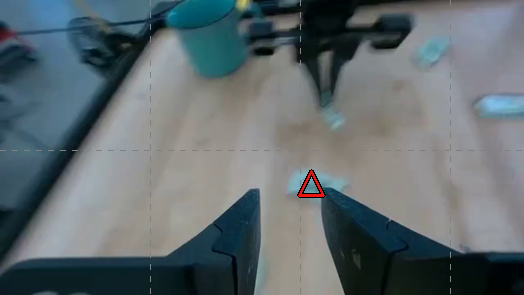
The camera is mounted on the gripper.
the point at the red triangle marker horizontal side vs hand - right
